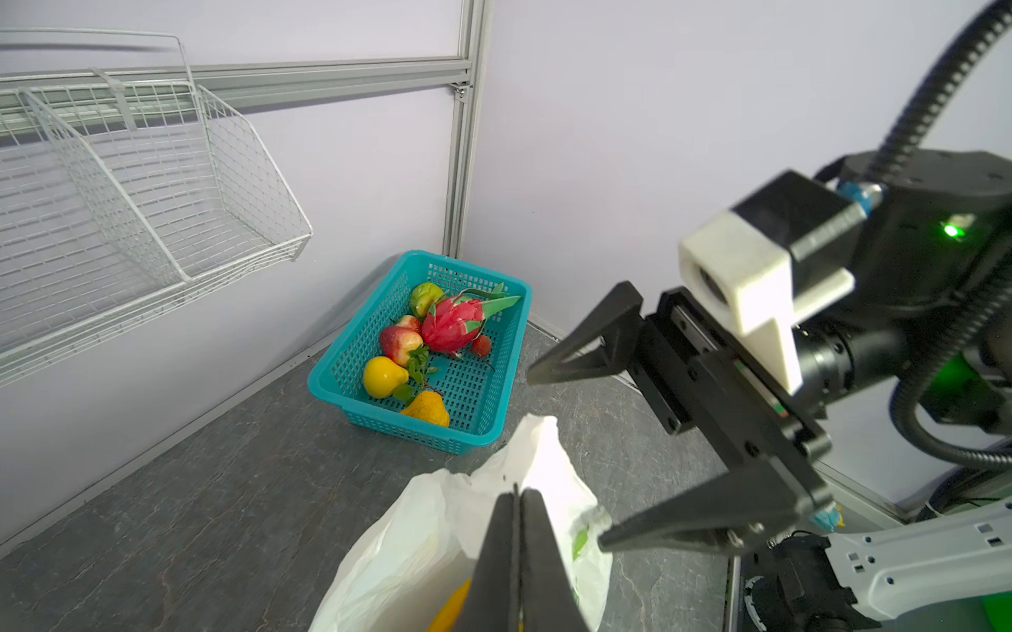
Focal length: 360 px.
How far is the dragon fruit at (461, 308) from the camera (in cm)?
60.0
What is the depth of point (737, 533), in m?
0.16
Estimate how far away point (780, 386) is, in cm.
15.7
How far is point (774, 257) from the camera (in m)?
0.11
